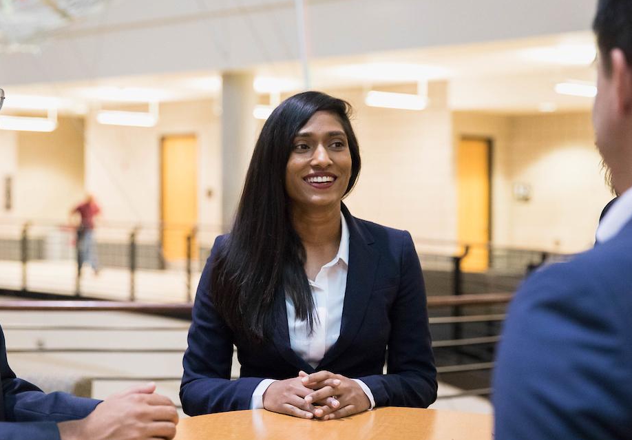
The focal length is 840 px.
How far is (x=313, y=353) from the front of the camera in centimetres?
225

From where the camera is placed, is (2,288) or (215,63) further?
(2,288)

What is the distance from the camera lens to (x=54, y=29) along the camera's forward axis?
8411mm

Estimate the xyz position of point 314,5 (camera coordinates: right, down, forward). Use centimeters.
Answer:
(-2, -261, 1021)

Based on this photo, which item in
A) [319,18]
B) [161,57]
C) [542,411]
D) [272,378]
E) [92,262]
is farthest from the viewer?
[92,262]

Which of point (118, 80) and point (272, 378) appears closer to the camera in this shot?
point (272, 378)

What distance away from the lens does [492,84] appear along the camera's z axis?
42.9 feet

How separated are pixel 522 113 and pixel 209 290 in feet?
47.7

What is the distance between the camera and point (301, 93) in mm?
2427

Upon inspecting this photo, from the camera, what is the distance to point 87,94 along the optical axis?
1535 centimetres

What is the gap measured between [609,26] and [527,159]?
15.7 m

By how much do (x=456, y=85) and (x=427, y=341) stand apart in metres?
11.2

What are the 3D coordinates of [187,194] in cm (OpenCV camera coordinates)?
(-251, -50, 1638)

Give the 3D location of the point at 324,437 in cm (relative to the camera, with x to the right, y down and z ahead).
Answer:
(2, 46, 179)

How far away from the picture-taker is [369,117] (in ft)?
44.7

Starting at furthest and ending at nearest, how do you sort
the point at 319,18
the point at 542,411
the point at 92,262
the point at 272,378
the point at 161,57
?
the point at 92,262 > the point at 161,57 > the point at 319,18 > the point at 272,378 > the point at 542,411

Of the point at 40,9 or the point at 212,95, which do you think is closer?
the point at 40,9

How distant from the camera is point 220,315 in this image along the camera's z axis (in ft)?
7.51

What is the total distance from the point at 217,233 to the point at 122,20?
3.93 meters

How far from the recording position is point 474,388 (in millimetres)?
7998

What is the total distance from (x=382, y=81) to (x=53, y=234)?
9300mm

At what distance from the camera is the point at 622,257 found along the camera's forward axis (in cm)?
79

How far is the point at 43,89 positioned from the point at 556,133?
30.8 ft
